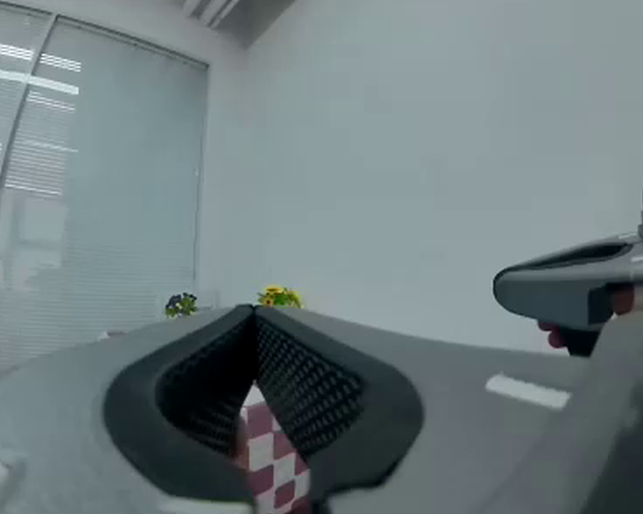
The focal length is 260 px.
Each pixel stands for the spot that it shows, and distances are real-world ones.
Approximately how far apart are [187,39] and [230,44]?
36.7 cm

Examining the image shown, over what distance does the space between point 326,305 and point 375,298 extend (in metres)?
0.219

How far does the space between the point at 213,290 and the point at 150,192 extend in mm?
663

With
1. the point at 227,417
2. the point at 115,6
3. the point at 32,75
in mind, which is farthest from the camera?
the point at 115,6

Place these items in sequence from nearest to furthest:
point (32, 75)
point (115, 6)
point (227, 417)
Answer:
point (227, 417) → point (32, 75) → point (115, 6)

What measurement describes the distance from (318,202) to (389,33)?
2.587 ft

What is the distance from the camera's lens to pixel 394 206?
92.7cm

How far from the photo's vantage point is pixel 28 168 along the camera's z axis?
677mm

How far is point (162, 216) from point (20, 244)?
0.730m

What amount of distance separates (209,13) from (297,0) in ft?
2.059

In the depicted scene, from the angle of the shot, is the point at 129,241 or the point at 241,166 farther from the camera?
the point at 241,166

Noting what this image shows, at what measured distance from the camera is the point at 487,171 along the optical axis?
73.2 centimetres

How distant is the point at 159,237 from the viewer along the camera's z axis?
4.014 feet

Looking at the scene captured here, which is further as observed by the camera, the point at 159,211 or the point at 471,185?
the point at 159,211

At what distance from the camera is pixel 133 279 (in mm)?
1139

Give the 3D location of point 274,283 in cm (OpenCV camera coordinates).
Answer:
(-22.7, 13.3, 131.6)

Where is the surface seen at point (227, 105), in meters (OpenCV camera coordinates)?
(-0.595, -0.989, 1.449)

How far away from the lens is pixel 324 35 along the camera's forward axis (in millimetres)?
1048

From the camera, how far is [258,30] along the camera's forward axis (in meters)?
1.410

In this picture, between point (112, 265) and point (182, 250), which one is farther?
point (182, 250)

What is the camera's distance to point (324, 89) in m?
1.078

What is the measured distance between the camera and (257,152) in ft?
4.600

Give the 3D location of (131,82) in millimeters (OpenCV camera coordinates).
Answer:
(-1028, -927, 974)
